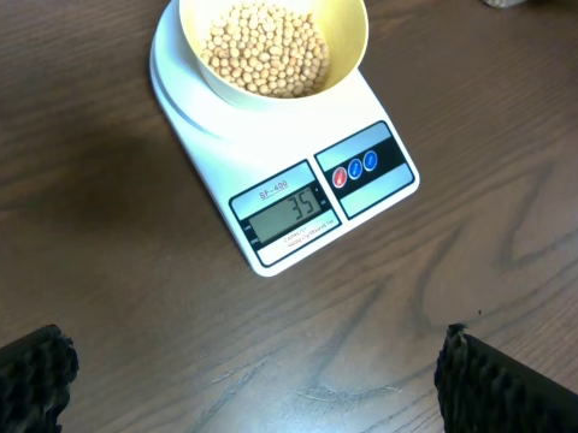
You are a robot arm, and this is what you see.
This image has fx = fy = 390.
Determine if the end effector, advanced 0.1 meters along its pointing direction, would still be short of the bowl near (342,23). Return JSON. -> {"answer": true}
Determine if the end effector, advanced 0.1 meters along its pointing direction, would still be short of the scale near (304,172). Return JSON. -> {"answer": true}
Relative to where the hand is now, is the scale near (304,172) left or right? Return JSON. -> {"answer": "right"}
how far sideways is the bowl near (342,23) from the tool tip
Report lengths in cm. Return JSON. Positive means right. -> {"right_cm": 5.7}
